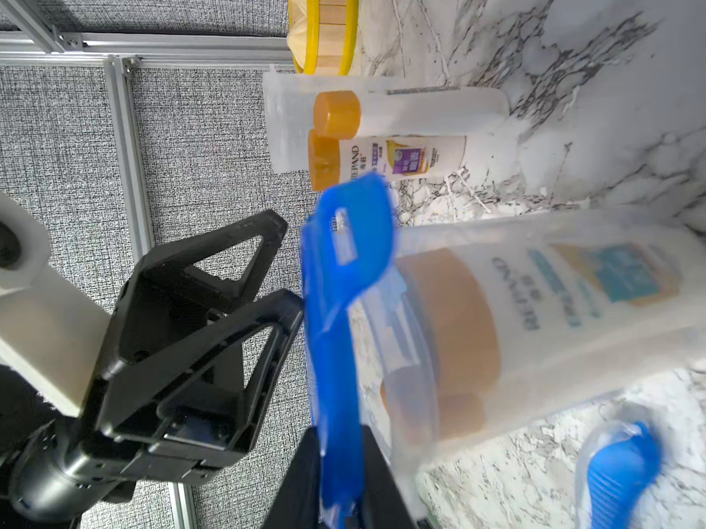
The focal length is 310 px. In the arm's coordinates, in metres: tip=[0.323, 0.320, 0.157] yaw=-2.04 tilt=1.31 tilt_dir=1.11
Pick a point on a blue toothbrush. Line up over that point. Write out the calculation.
Blue toothbrush: at (624, 466)
Going straight down, the gripper lands at: (660, 364)
Error right in the picture ≈ 0.005 m, ignoring height (the point only appears left of the landing spot because of the viewpoint)
Error up in the picture ≈ -0.056 m
Picture right, in the arm's axes = (cos(yaw), sin(yaw)) = (cos(-2.04), sin(-2.04)) = (-0.452, -0.892)
Picture up, in the arm's axes = (-sin(yaw), cos(yaw)) = (0.892, -0.452)
Move = error right × picture right + error up × picture up = 0.005 × (-0.452, -0.892) + (-0.056) × (0.892, -0.452) = (-0.052, 0.021) m
New position = tip + move = (0.323, 0.320) + (-0.052, 0.021) = (0.271, 0.341) m
Distance to move = √((-0.052)² + 0.021²) = 0.056 m
Lined up to begin with (within 0.02 m)? 0.056 ≥ 0.02, so no
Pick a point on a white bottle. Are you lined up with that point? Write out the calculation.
White bottle: at (428, 111)
Going straight down, the gripper lands at: (660, 364)
Error right in the picture ≈ -0.126 m
Error up in the picture ≈ 0.081 m
Picture right, in the arm's axes = (cos(yaw), sin(yaw)) = (cos(-2.04), sin(-2.04)) = (-0.452, -0.892)
Picture up, in the arm's axes = (-sin(yaw), cos(yaw)) = (0.892, -0.452)
Move = error right × picture right + error up × picture up = -0.126 × (-0.452, -0.892) + 0.081 × (0.892, -0.452) = (0.129, 0.076) m
New position = tip + move = (0.323, 0.320) + (0.129, 0.076) = (0.452, 0.396) m
Distance to move = √(0.129² + 0.076²) = 0.150 m
Lined up (within 0.02 m)? 0.150 ≥ 0.02, so no
